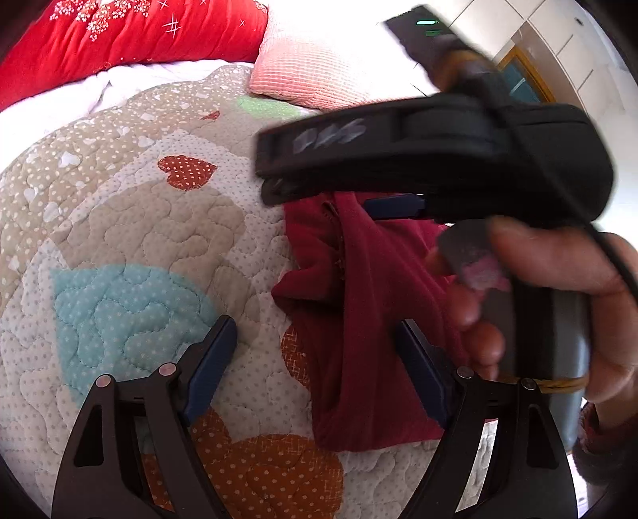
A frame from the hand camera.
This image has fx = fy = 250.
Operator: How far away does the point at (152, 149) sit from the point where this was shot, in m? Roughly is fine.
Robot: ~0.15 m
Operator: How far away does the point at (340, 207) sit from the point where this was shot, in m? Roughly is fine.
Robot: ~0.14 m
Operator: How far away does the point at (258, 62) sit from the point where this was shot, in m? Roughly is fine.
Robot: ~0.26 m
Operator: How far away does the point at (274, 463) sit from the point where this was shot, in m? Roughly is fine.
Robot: ~0.08 m
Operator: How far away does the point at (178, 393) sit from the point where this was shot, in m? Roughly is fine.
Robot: ~0.06 m
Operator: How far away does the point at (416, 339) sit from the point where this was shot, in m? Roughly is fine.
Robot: ~0.09 m
